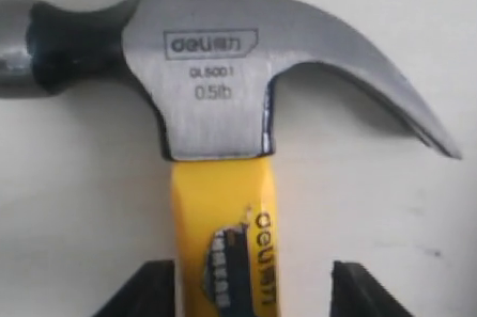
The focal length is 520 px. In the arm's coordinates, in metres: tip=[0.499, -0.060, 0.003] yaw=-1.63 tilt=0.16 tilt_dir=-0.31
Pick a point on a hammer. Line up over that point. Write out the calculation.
Hammer: at (204, 52)
Spot straight below the gripper: (258, 299)
Error right in the picture: about -0.011 m
Error up in the picture: about 0.055 m
Picture right, in the arm's axes = (cos(yaw), sin(yaw)) = (cos(-1.63), sin(-1.63)) = (-0.059, -0.998)
Picture up, in the arm's axes = (-sin(yaw), cos(yaw)) = (0.998, -0.059)
Move = error right * picture right + error up * picture up = -0.011 * (-0.059, -0.998) + 0.055 * (0.998, -0.059) = (0.056, 0.008) m
Goal = tip + move = (0.499, -0.060) + (0.056, 0.008) = (0.555, -0.052) m
Length of the move = sqrt(0.056^2 + 0.008^2) = 0.057 m
Lined up to begin with (within 0.02 m)? 0.057 >= 0.02, so no
